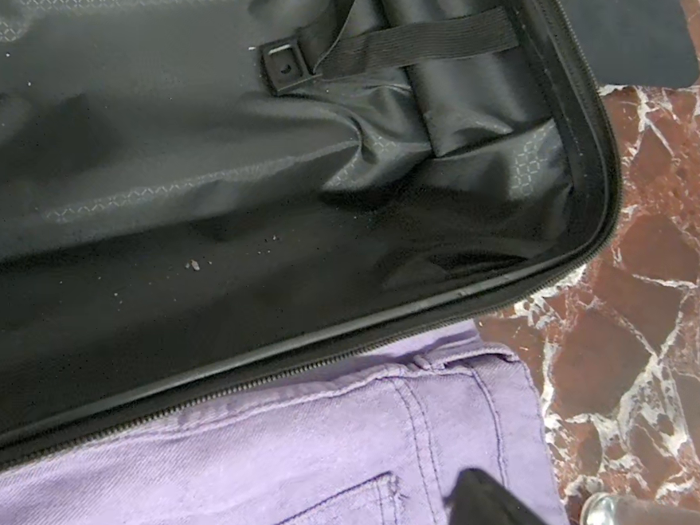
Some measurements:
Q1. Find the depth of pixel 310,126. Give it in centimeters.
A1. 30.2

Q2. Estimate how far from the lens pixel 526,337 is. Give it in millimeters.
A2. 397

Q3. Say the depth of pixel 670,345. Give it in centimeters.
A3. 45.8

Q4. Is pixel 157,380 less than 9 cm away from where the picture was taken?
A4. no

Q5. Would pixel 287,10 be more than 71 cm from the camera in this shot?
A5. no

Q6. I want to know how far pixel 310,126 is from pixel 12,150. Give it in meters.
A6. 0.160

